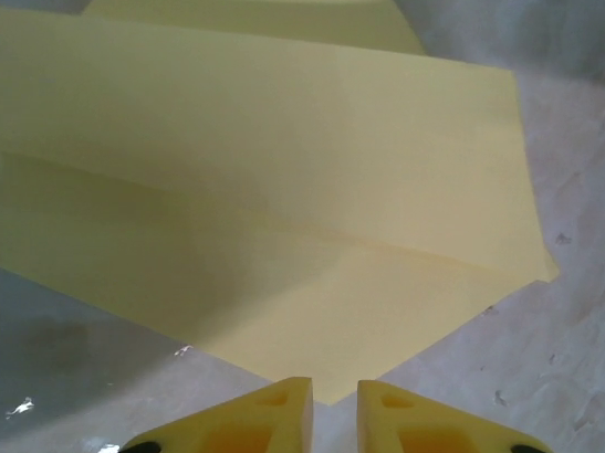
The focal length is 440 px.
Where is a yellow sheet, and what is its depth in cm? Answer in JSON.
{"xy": [299, 207], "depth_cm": 10.7}
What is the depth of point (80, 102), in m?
0.074
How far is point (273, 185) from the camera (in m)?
0.101
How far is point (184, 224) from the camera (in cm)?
9.1
